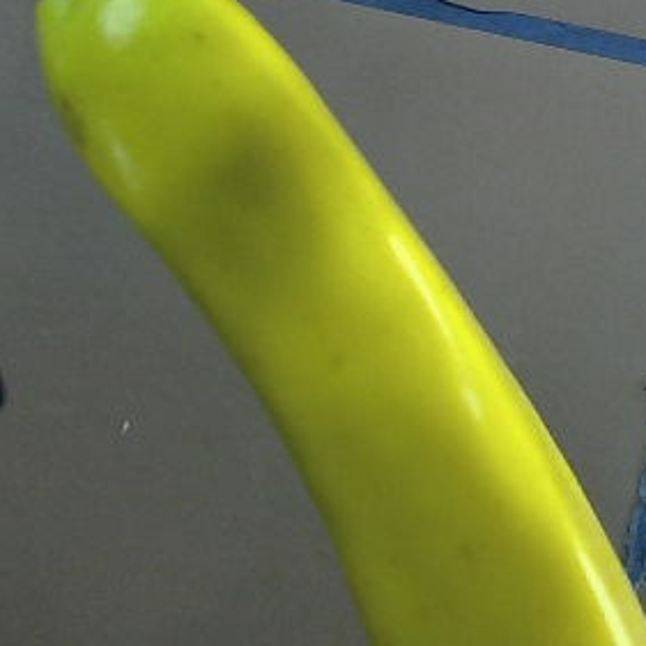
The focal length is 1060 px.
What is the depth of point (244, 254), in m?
0.139
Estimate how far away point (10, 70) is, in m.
0.384
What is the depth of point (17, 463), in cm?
33.0
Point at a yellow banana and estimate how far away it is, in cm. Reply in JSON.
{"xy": [502, 617], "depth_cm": 12.4}
